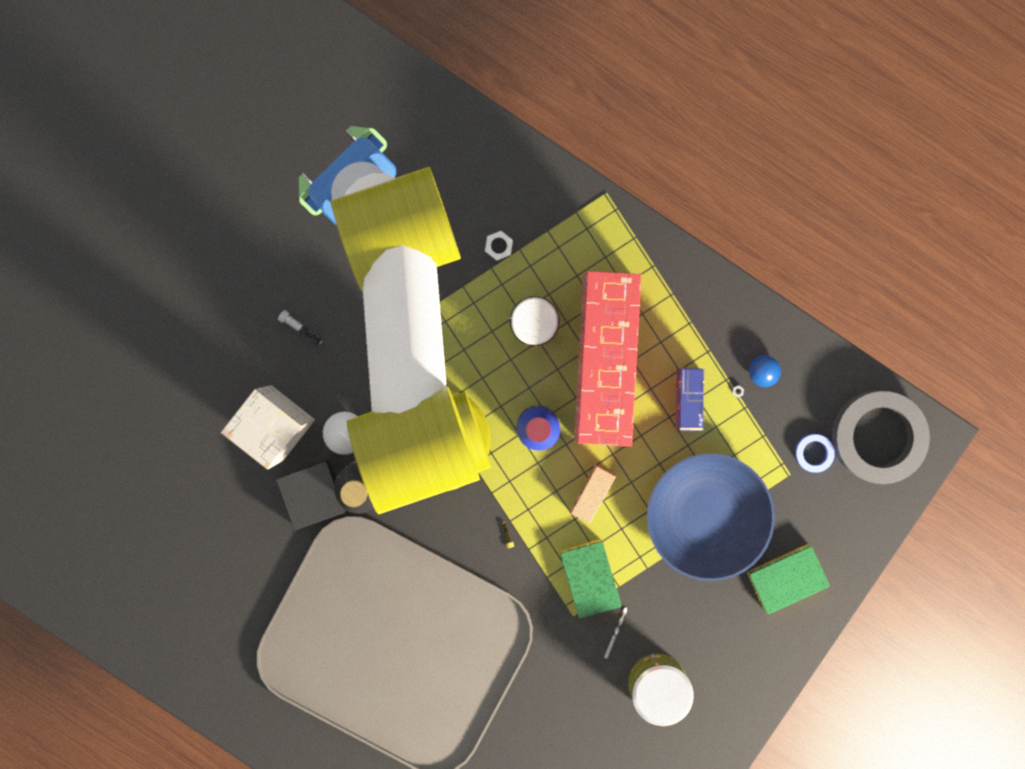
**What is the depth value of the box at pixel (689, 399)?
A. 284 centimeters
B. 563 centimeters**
A.

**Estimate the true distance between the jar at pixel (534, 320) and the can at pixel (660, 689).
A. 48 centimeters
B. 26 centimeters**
A.

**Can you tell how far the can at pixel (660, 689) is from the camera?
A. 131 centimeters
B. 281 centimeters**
B.

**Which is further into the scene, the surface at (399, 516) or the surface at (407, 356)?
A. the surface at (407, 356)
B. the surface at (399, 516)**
B.

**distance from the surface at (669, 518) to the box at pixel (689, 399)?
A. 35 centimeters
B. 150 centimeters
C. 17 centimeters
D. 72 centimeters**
C.

